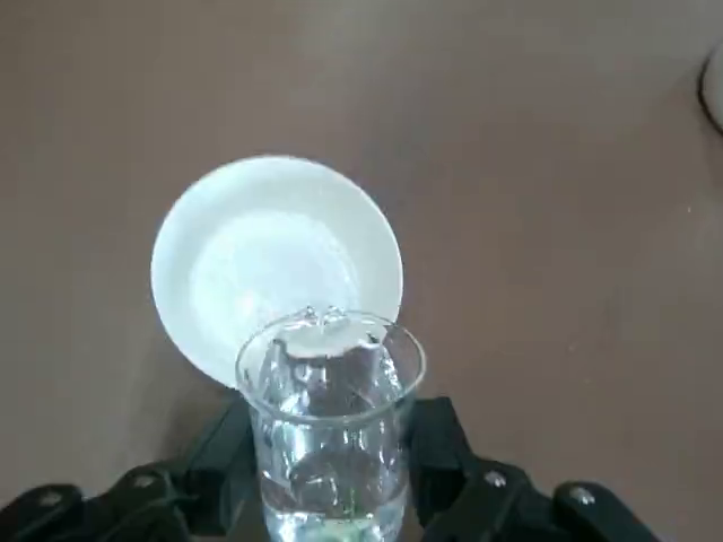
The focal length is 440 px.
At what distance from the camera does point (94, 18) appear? Maybe 26.4 cm.
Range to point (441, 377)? It's 26.4 cm away.
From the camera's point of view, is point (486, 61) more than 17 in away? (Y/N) N
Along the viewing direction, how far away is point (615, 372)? Looks like 30.0 cm.
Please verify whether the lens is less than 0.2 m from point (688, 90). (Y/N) N
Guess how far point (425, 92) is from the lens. Estimated at 31.9 cm.
